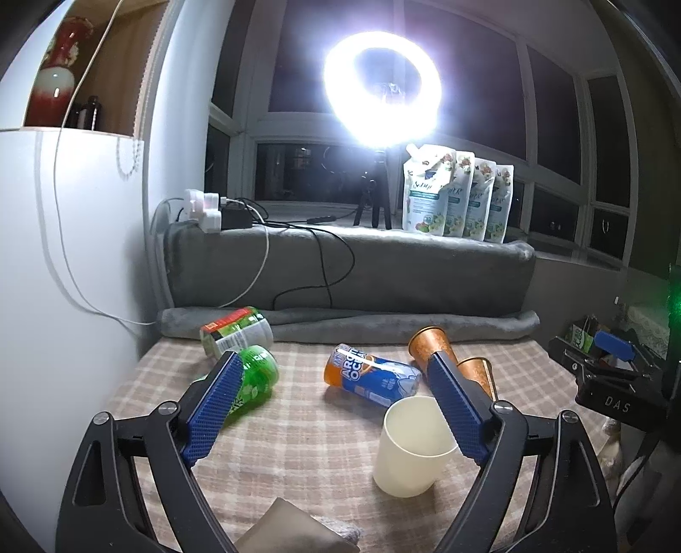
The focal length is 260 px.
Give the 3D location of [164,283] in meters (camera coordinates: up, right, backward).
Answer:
(-0.002, -0.354, -0.460)

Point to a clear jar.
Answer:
(236, 332)

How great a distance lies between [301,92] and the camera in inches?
38.79

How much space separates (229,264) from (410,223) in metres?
0.421

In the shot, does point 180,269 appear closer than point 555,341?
No

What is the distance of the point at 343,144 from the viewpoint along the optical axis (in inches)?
43.88

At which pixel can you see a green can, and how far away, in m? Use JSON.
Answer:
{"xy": [251, 383], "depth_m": 0.300}

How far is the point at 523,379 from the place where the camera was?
369 millimetres

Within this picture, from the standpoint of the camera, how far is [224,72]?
80.1 cm

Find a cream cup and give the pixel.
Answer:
(411, 447)

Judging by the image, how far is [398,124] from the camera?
1.614 feet

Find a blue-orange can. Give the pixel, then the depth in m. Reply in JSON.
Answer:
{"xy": [370, 379], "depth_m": 0.319}

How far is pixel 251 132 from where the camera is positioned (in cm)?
101.6

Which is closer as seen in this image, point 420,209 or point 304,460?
point 304,460

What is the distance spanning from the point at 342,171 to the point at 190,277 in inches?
37.19

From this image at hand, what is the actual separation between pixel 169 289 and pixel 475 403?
556 mm

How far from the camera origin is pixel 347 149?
1132mm

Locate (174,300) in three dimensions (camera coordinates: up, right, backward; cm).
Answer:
(-3.6, -34.1, -47.7)

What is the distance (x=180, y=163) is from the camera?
52.7 cm

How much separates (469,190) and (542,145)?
1.278 metres

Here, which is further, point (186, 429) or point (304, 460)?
point (304, 460)
